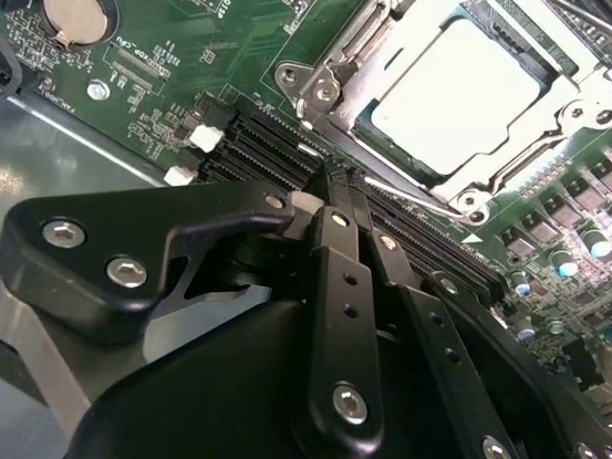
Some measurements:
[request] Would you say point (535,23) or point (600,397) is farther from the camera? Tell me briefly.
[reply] Point (600,397).
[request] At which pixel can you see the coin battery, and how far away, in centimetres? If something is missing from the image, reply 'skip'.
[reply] (74,8), 13.3 cm
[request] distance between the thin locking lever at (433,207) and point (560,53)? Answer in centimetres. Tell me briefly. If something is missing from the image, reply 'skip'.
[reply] Around 6.8 cm.
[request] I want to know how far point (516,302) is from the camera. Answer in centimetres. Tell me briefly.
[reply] Estimated at 19.8 cm.
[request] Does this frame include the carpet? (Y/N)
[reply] N
